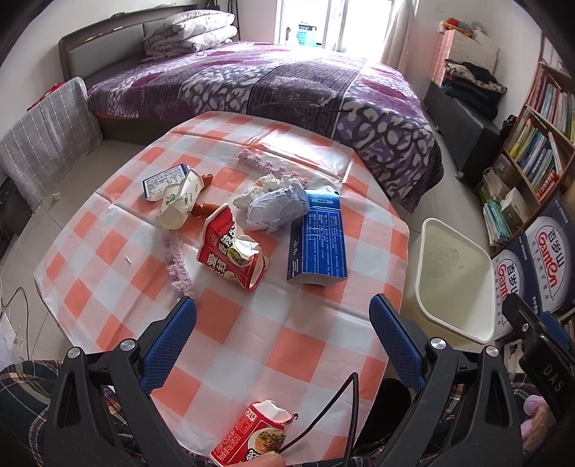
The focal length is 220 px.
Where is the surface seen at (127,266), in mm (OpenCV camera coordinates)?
(-240, 44, 278)

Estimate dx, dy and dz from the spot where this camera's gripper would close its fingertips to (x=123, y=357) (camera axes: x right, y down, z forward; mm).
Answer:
(-57, 8, -75)

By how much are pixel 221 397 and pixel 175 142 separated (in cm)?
52.3

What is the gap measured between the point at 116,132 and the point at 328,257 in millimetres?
1335

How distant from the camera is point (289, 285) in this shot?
0.946ft

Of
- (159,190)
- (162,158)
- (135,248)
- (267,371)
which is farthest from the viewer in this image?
(162,158)

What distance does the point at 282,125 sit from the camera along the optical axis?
52.9 centimetres

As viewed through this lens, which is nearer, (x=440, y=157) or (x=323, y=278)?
(x=323, y=278)

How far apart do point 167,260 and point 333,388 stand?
278 mm

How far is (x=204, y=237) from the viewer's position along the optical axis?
0.888 ft

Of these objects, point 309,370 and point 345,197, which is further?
point 345,197

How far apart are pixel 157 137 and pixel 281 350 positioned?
38.75 inches

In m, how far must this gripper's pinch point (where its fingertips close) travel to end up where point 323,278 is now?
0.145

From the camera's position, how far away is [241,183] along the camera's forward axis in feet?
1.294

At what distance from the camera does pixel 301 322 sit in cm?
26.2

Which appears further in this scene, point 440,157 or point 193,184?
point 440,157

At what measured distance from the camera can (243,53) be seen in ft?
3.061

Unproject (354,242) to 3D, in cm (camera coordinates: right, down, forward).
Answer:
(11.2, 0.7, 33.5)

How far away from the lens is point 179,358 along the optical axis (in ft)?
0.718

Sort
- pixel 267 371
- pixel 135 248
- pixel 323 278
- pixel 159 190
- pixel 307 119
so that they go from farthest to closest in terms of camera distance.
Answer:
pixel 307 119 → pixel 159 190 → pixel 135 248 → pixel 323 278 → pixel 267 371

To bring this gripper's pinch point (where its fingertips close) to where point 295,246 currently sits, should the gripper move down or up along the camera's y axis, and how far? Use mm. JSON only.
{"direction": "up", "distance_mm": 23}

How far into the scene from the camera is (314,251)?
0.275 meters

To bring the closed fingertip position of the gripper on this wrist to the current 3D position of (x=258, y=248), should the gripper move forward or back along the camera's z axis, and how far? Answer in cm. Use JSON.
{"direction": "forward", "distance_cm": 13.6}

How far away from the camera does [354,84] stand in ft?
1.953

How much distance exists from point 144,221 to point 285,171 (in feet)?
0.889

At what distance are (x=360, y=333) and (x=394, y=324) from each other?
199 mm

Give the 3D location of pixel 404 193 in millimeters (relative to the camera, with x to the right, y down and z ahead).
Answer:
(332, -123, 534)
